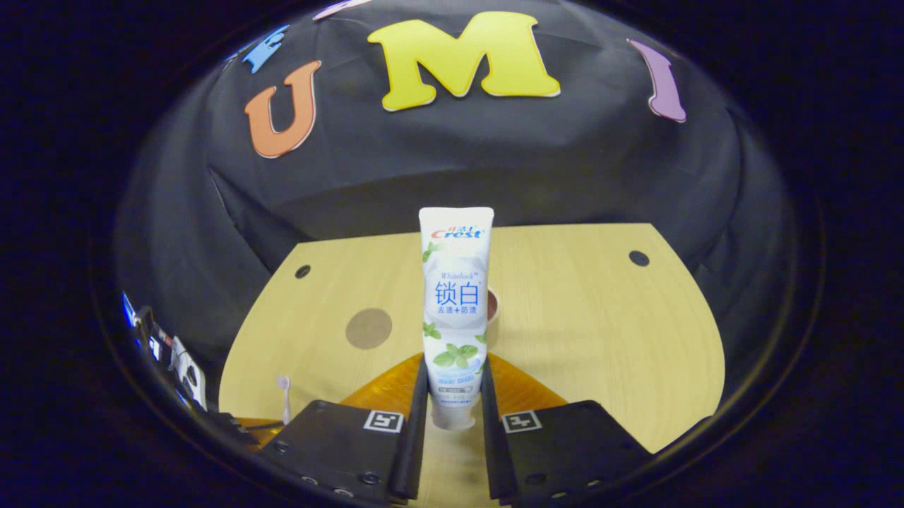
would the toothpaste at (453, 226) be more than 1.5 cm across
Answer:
yes
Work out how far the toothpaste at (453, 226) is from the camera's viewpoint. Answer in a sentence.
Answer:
The camera is separated from the toothpaste at (453, 226) by 108 mm.
